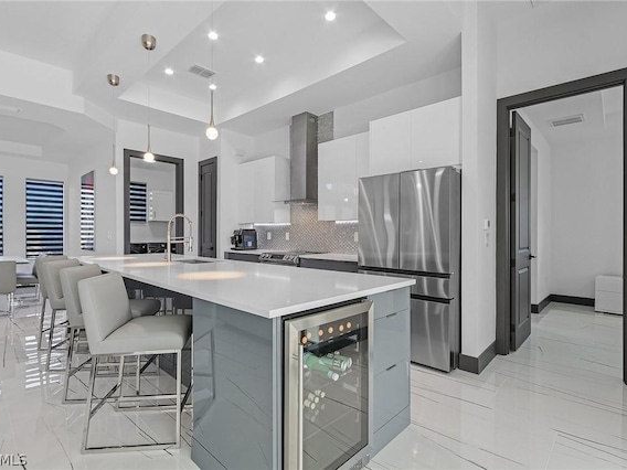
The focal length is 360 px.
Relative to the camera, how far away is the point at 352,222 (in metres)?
4.70

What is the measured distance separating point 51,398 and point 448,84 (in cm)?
450

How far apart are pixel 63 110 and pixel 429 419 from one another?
5185 millimetres

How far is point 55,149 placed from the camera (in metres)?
6.68

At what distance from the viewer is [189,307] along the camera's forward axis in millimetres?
2498

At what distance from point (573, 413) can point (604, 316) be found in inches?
144

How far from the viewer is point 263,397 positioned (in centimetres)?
144

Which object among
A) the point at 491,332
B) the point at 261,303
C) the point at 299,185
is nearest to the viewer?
the point at 261,303

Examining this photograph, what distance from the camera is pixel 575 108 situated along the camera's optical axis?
14.9 feet

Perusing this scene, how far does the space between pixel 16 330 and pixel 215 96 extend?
4.02 metres

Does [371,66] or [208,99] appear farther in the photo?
[208,99]

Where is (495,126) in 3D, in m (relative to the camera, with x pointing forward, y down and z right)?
(3.50, -1.05, 1.75)

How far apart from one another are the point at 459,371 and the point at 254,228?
4.07 m

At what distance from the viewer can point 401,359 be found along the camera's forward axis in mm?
2135

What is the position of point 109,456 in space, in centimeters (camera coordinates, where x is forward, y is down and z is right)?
(185, 118, -108)

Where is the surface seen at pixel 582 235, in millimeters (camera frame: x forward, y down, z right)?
(5915, 9, 4346)

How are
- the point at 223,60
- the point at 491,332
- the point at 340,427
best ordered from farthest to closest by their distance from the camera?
the point at 223,60, the point at 491,332, the point at 340,427

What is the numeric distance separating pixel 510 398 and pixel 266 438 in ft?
6.58

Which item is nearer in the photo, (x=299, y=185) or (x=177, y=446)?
(x=177, y=446)

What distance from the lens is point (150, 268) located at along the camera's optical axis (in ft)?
9.00

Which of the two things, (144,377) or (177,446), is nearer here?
(177,446)

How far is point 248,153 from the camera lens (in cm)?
624

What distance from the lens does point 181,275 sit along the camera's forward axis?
2.36 meters
